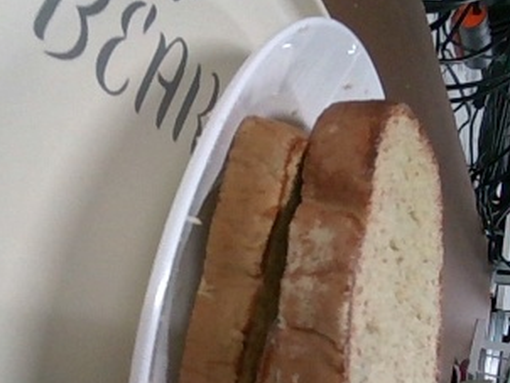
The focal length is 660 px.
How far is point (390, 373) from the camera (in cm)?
18.3
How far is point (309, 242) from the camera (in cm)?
15.8
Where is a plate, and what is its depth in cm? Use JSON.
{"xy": [314, 64], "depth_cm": 20.0}
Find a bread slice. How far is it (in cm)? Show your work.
Pixel: (235, 304)
Edges: (194, 308), (270, 322)
Size in the image = √((270 - 194)² + (322 - 308)²) = 77 px
Actual size ≈ 2.0 cm
Distance from the camera = focal length · actual size / size in the image = 660 · 2.0 / 77 = 17.1 cm
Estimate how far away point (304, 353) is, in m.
0.154
